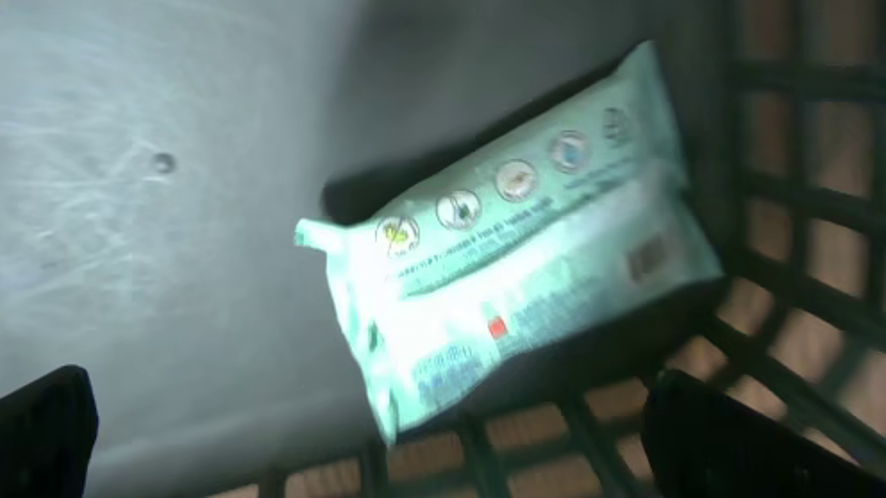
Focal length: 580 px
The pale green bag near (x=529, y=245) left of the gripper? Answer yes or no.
no

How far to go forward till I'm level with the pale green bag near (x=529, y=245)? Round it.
The pale green bag near (x=529, y=245): 8 cm.

